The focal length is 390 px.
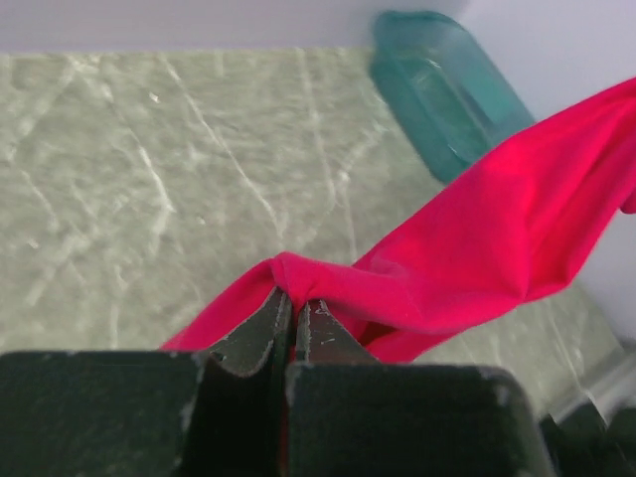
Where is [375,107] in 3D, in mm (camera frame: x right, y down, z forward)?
(105, -240, 699)

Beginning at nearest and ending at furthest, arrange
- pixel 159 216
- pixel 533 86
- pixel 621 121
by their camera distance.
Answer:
1. pixel 621 121
2. pixel 159 216
3. pixel 533 86

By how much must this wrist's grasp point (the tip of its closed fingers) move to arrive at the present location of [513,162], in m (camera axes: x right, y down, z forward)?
(0.119, -0.063, 0.073)

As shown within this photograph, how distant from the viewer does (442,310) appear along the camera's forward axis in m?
0.174

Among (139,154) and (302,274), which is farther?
(139,154)

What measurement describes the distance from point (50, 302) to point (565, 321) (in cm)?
73.8

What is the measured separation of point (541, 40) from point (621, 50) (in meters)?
0.132

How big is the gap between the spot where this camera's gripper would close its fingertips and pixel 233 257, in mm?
349

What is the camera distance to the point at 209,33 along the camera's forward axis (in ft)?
1.949

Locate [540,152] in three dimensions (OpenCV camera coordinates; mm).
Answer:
(127, -50, 219)

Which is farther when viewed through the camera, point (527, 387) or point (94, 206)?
point (527, 387)

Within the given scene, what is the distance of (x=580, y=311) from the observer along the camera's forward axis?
0.668m

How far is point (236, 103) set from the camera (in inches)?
23.23

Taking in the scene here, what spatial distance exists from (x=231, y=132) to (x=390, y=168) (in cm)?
26.3

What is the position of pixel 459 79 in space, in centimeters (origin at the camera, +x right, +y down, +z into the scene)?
(29.9, -33.6, 80.7)

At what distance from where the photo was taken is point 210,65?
605mm

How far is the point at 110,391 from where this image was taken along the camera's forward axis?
0.103 ft

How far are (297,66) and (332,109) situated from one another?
10.3cm

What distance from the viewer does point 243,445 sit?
5.6 cm

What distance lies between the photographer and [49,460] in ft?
0.093

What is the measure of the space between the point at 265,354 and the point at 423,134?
0.654 m

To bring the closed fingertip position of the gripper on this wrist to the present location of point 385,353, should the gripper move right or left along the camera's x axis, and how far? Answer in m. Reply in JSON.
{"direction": "right", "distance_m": 0.037}

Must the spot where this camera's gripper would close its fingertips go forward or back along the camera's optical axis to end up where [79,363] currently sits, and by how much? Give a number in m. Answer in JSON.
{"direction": "back", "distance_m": 0.116}

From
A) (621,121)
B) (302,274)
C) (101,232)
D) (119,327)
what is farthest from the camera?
(101,232)

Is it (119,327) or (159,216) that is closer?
(119,327)

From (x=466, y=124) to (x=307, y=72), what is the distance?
33.8 centimetres

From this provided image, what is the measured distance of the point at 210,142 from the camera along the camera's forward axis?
0.544m
